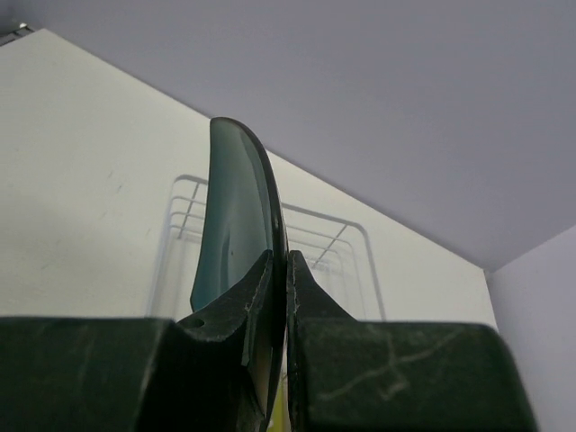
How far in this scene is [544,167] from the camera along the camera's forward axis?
2.230 ft

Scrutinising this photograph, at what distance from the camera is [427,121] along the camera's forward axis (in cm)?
65.8

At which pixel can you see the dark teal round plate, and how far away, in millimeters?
(241,225), 196 millimeters

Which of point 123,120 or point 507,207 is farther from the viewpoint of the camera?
point 507,207

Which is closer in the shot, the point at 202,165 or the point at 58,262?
the point at 58,262

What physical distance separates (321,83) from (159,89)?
329mm

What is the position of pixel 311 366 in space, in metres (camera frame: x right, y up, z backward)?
(0.001, -0.014, -0.031)

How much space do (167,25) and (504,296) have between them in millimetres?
926

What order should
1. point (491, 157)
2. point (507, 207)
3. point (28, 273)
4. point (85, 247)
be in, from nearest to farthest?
point (28, 273) → point (85, 247) → point (491, 157) → point (507, 207)

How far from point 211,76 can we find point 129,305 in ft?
1.46

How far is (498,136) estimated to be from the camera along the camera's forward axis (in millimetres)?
654

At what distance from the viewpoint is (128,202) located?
0.53m

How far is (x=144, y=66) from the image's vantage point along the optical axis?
68.4 cm

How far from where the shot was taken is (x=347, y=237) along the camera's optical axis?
0.72 m

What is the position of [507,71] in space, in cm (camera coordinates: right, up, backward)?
(34.9, 23.4, -57.6)

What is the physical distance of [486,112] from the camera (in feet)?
2.06

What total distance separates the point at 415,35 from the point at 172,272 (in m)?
0.52

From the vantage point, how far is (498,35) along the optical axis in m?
0.54
